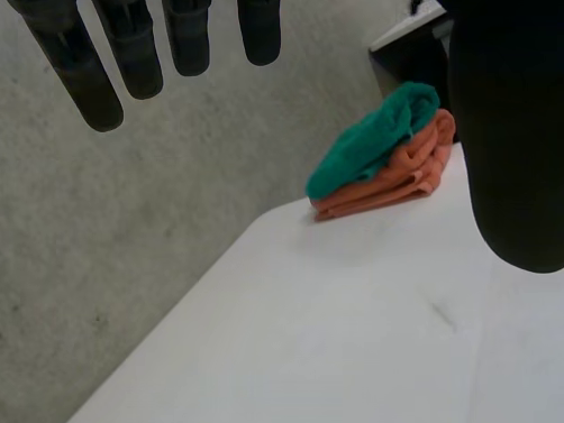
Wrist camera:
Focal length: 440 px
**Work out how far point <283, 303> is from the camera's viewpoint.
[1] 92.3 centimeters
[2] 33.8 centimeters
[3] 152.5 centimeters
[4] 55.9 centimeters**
[4] 55.9 centimeters

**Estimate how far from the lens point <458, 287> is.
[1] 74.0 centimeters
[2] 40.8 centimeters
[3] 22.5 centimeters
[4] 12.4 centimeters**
[2] 40.8 centimeters

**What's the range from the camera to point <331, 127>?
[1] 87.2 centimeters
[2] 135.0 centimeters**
[2] 135.0 centimeters

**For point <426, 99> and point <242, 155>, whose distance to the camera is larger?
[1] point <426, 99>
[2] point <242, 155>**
[2] point <242, 155>

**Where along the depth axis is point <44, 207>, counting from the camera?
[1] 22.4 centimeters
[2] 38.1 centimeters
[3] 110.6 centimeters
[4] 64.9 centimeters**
[4] 64.9 centimeters

